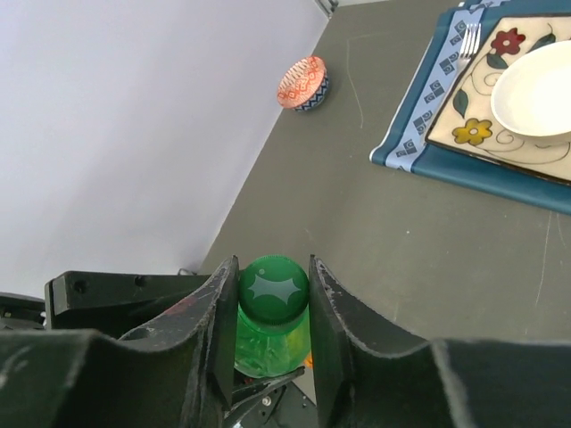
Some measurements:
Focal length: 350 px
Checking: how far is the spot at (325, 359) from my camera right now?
Approximately 0.080 m.

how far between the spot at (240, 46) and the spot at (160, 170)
Approximately 0.313 m.

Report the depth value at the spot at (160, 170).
Approximately 0.715 m.

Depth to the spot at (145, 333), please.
Approximately 0.071 m.

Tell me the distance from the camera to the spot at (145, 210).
Approximately 0.722 m.

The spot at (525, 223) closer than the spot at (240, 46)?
Yes.

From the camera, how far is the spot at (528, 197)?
Approximately 0.412 m.

